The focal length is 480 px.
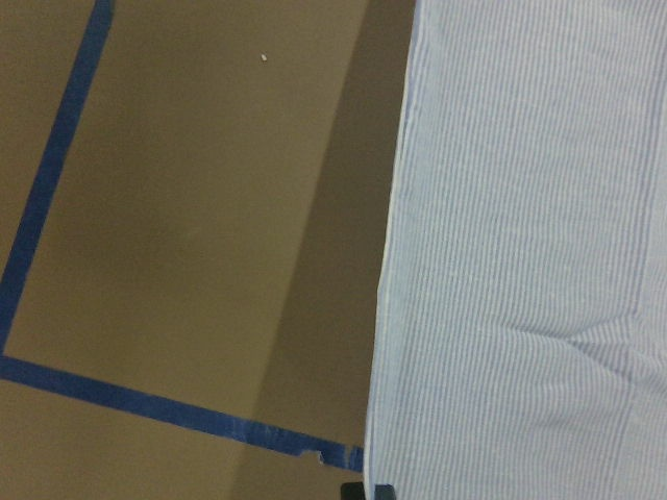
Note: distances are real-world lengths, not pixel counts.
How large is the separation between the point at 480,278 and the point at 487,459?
0.077 m

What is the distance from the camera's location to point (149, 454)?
0.665ft

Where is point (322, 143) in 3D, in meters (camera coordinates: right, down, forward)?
(-0.005, -0.049, 0.214)

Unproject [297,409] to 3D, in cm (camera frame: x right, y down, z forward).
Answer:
(-1.6, 6.7, 20.6)

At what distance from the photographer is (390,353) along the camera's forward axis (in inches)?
8.03

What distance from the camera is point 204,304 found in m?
0.208

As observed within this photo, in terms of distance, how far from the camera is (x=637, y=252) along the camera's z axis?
0.708ft

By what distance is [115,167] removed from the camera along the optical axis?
0.209 m

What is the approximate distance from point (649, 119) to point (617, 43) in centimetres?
3.8

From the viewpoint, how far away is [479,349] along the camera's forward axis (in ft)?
0.683

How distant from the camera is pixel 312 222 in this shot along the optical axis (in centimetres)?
21.2

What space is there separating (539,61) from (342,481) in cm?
20.5

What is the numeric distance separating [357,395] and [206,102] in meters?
0.143

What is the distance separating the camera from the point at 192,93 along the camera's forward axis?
21.3cm

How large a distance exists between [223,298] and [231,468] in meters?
0.071

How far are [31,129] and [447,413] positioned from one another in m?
0.216

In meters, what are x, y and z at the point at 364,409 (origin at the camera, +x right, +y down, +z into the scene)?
(0.013, 0.067, 0.208)

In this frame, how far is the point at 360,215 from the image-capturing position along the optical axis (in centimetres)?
21.3
